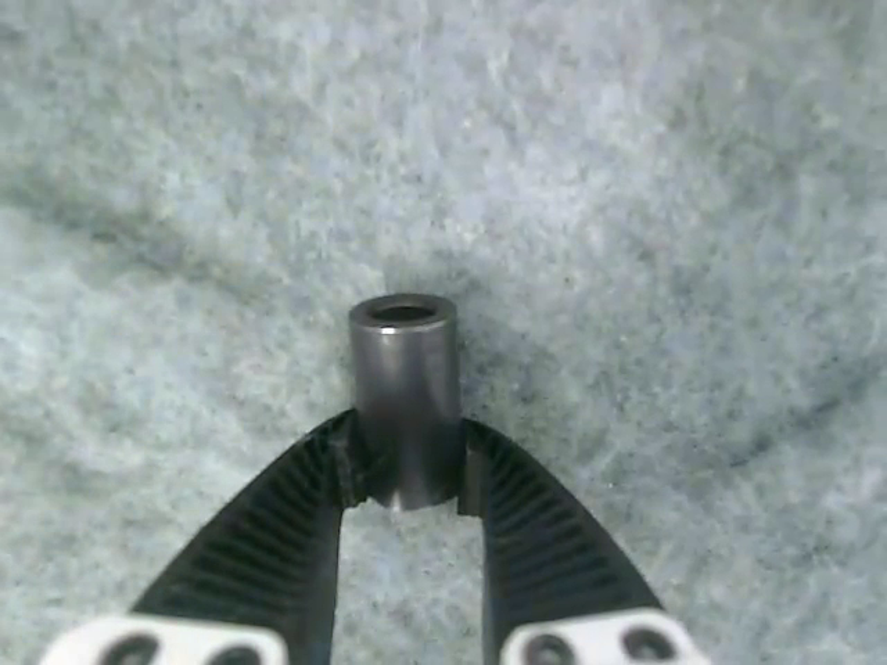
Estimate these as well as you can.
Query: Width of the sleeve at (404, 389) please. Give it in mm. Digits only.
Result: 18
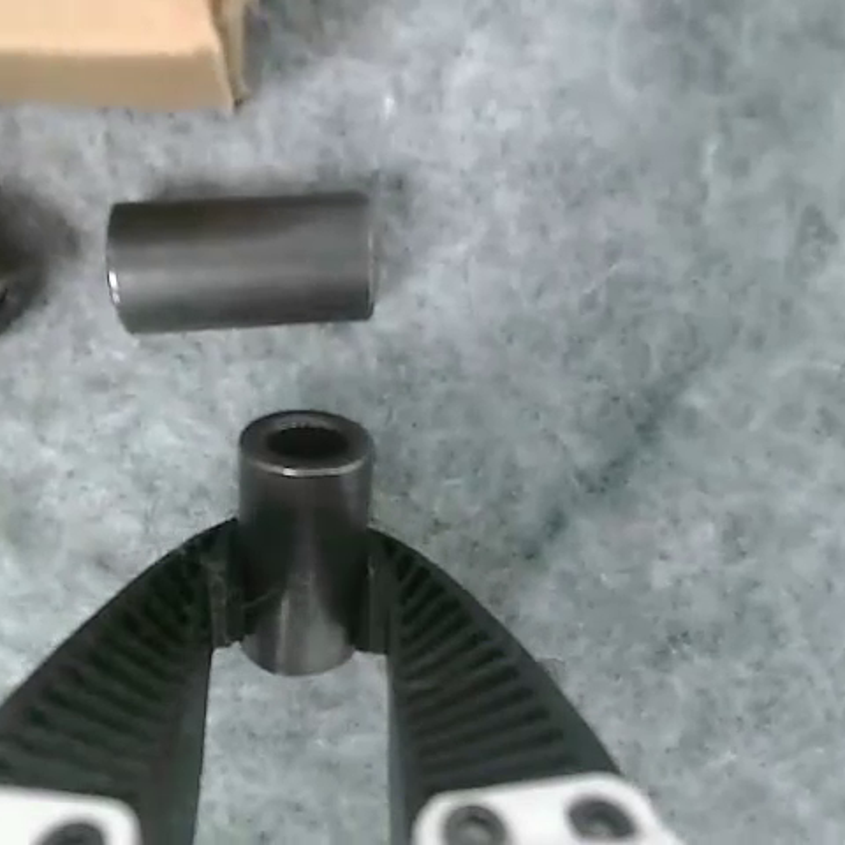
Query: Width of the dark sleeve at (301, 509) please. Give it in mm. Digits only.
Result: 18
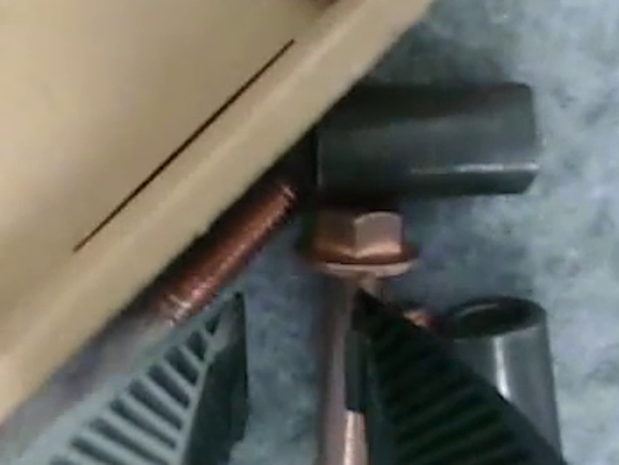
Query: Width of the black sleeve at (426, 142) please. Give it in mm. Digits only.
Result: 18
